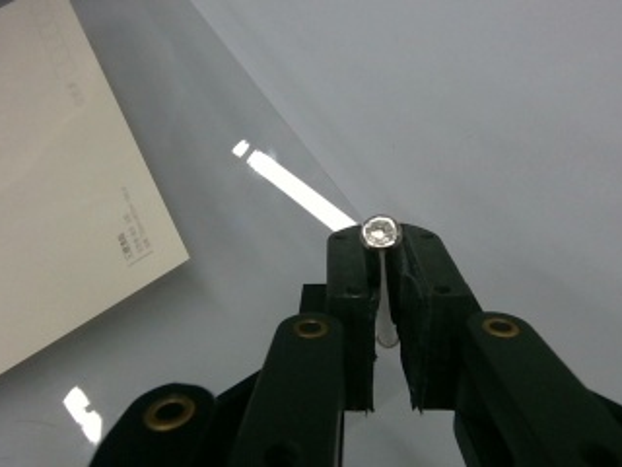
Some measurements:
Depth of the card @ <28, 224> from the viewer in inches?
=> 7.0 inches.
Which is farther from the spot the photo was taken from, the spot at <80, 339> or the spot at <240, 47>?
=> The spot at <240, 47>.
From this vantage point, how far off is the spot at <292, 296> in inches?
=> 6.1 inches.
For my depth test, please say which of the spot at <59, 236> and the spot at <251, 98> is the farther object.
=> The spot at <251, 98>.
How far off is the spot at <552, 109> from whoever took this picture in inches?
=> 7.1 inches.
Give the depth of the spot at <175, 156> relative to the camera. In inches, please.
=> 7.7 inches.
